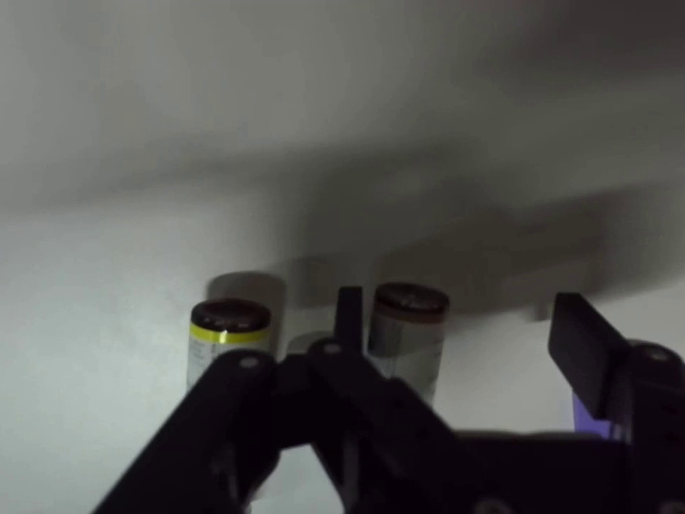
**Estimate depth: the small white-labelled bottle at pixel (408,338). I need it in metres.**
0.160 metres

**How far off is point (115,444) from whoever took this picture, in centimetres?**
18.0 centimetres

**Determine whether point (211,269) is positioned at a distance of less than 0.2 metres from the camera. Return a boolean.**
True

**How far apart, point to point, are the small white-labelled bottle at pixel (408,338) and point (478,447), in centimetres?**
7.3 centimetres

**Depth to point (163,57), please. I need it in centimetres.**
15.5 centimetres

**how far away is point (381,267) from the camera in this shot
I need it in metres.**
0.174 metres

